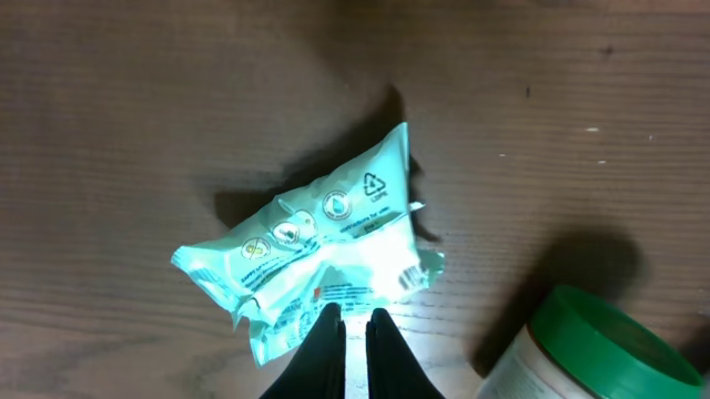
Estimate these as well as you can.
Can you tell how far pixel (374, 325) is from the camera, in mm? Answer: Roughly 81 mm from the viewpoint.
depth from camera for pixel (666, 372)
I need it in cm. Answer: That's 14.7 cm.
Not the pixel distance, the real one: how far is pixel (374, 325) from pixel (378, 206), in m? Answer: ~0.069 m
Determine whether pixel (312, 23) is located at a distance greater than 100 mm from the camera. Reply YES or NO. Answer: YES
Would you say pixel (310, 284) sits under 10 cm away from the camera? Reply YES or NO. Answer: NO
